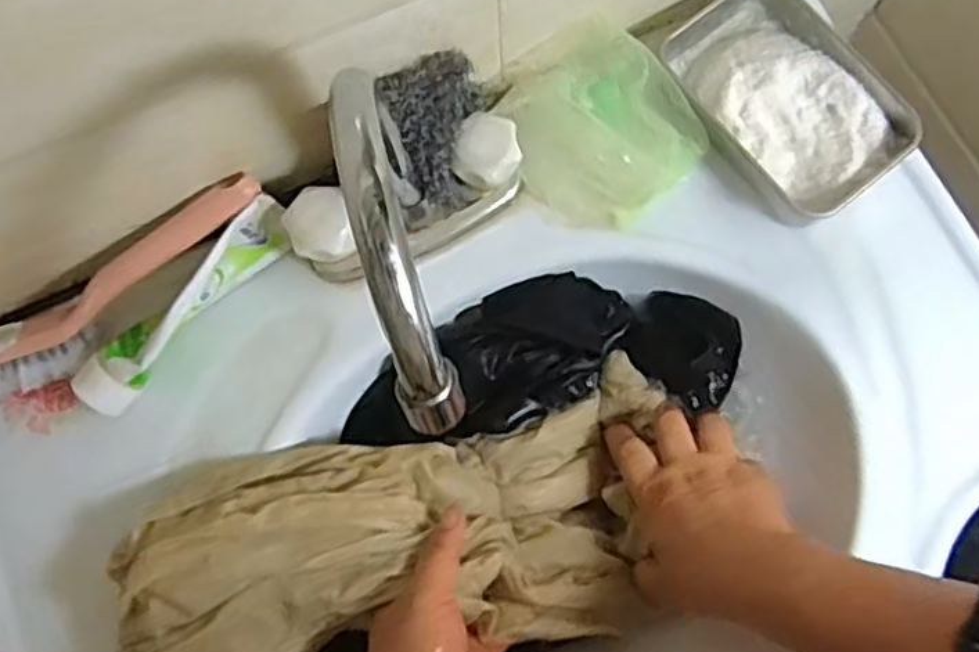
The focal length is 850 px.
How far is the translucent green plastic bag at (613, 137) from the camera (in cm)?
52.8
